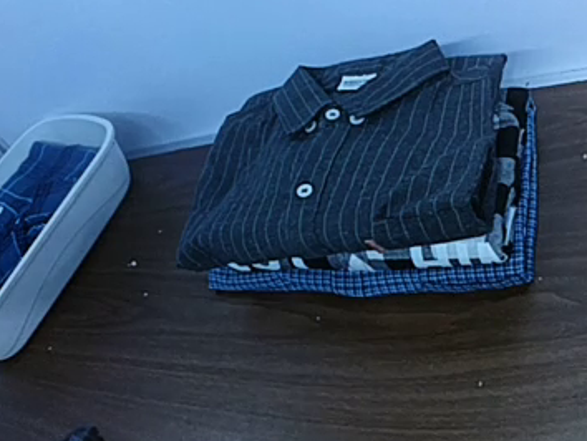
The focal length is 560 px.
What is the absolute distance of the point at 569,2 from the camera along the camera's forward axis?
1.458 feet

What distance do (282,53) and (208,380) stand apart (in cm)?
34.1

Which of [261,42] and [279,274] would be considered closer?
[279,274]

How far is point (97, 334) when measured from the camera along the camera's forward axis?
1.885ft

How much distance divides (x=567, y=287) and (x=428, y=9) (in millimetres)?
289

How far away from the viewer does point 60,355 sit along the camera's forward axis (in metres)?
0.58

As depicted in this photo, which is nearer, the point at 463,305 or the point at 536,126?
the point at 463,305

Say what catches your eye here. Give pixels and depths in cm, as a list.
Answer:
- white tub [78,229]: 64.0 cm
- blue plaid shirt [12,213]: 69.3 cm

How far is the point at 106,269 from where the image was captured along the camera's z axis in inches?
24.99

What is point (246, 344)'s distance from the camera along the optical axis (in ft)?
1.57

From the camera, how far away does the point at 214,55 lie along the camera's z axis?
611mm

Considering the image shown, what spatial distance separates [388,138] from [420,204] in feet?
0.28

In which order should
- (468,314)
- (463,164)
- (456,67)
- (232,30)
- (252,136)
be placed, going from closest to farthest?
(463,164), (468,314), (456,67), (252,136), (232,30)

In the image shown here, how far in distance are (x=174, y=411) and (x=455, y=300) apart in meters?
0.26

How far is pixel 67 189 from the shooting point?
0.69 m

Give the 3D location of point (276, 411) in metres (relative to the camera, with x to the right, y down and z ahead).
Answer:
(-0.015, 0.150, 0.425)

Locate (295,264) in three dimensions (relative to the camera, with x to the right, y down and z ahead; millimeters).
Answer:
(2, 35, 447)

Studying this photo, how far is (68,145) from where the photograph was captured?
77.7 cm
